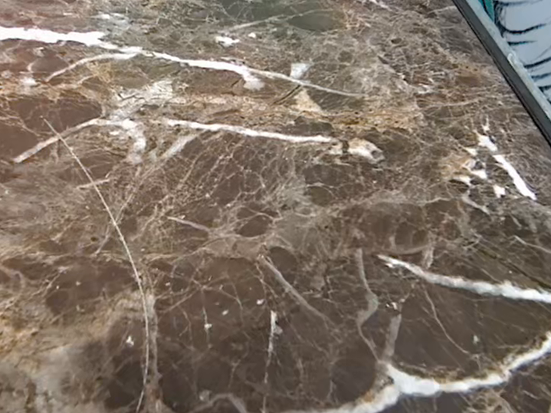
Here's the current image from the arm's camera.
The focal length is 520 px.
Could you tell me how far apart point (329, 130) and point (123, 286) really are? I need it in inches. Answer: around 5.0in
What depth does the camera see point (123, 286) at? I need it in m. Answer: around 0.184m
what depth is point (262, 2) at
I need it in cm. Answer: around 30.6cm
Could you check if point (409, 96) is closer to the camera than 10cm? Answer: no
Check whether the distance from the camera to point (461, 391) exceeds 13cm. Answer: yes
